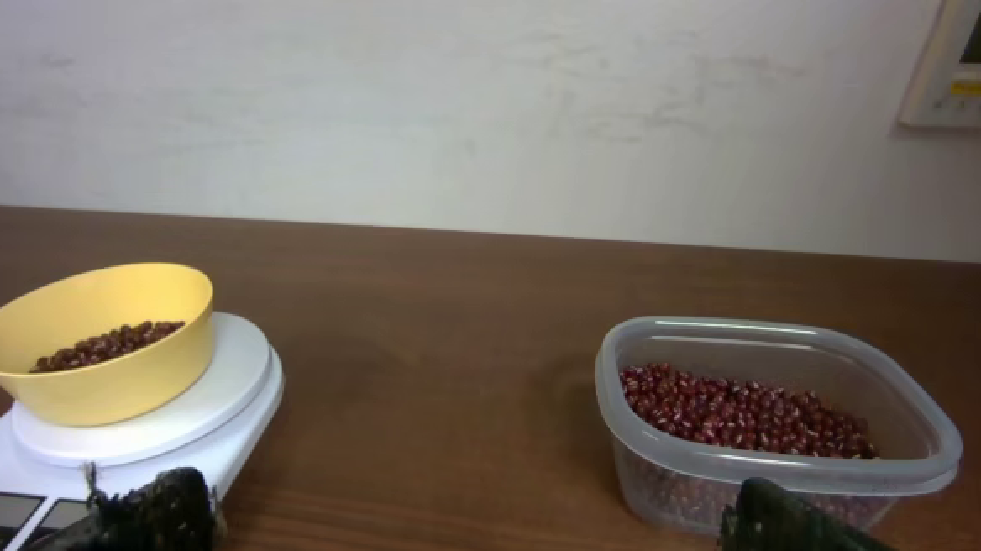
The bowl at 101,393 on the left side of the tool? Return a boolean.
Answer:
True
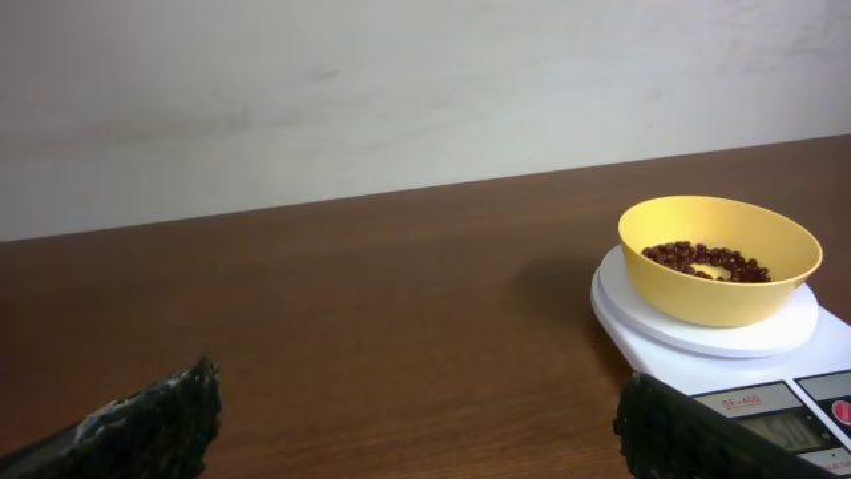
The bowl at 716,221 on the left side of the tool? Return a boolean.
Answer:
False
